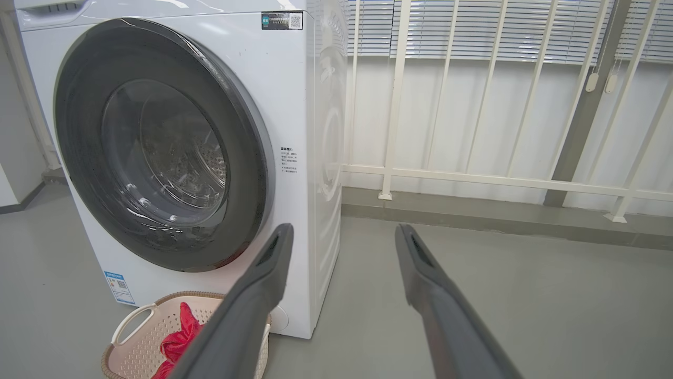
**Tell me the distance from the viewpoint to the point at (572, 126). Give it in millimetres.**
Estimated at 1113 mm.

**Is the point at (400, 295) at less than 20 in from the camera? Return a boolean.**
false

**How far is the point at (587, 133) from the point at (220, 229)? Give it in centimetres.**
Roughly 154.6 cm.

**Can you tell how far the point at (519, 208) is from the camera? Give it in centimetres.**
Looks like 121.2 cm.

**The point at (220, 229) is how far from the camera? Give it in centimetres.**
Roughly 50.3 cm from the viewpoint.

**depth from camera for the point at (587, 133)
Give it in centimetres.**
111.0 cm or so.

